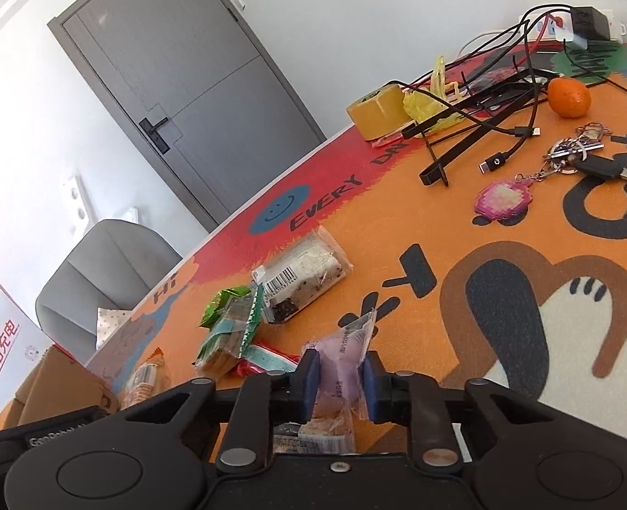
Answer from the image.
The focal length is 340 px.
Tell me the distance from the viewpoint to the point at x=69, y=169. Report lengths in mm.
About 1500 millimetres.
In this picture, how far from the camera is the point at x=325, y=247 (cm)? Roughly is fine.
About 25 centimetres.
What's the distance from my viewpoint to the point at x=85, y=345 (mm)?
About 768 millimetres.
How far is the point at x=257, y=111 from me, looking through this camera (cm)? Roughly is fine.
About 179 centimetres.
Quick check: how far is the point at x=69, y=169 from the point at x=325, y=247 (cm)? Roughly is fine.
About 190 centimetres.
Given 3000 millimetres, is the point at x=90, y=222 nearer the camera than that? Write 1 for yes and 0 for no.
1
